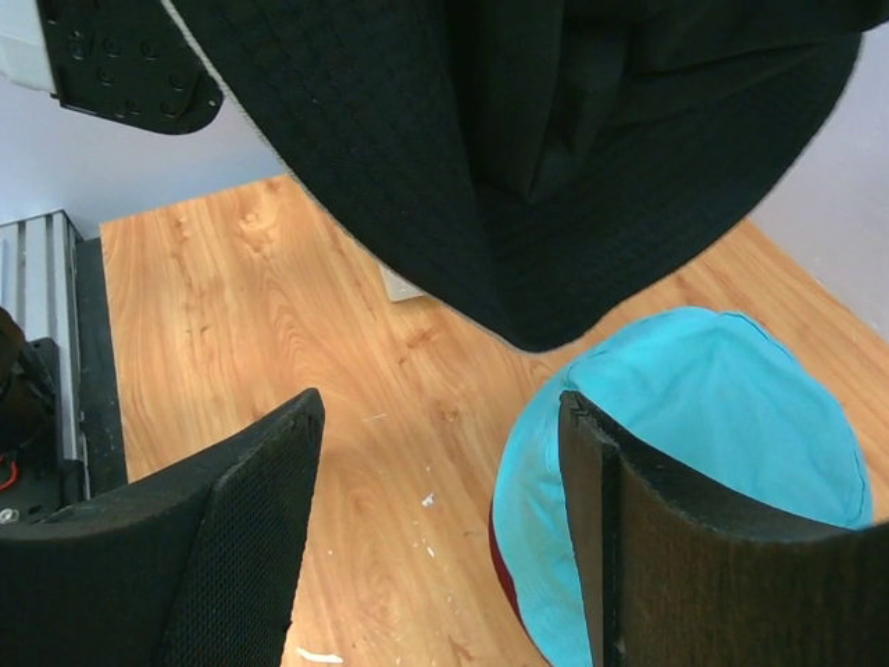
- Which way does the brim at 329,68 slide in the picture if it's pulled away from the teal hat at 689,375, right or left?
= left
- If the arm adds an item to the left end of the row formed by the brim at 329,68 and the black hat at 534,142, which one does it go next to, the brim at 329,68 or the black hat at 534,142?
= the brim
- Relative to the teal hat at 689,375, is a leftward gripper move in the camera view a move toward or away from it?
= away from
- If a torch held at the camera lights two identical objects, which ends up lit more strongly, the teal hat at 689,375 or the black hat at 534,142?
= the black hat
